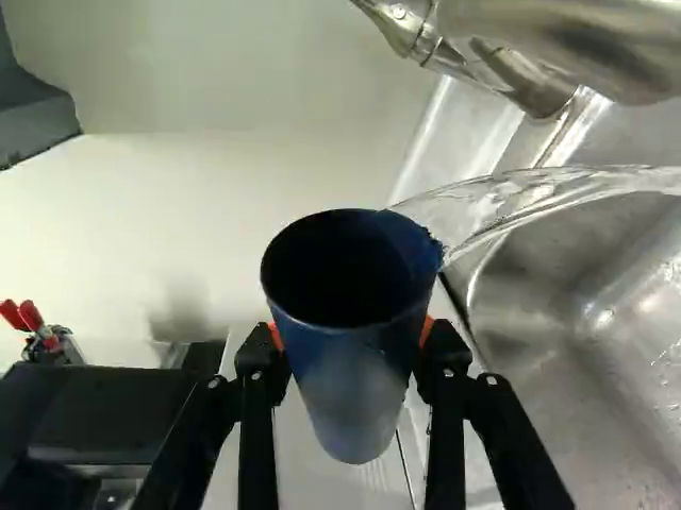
What's the depth to pixel x=184, y=356? Round it. -> 0.46 m.
From this vantage point, how far off is pixel x=162, y=381? Round it. -> 0.41 m.
how far is pixel x=317, y=70 from pixel x=184, y=356 in real life
Round it. -> 0.51 m.
How far does pixel x=226, y=60 lie from the point of view of this shot? Round it. -> 0.29 m.
Now find how far pixel x=226, y=60 is from pixel x=630, y=211. Round it. -> 0.50 m.
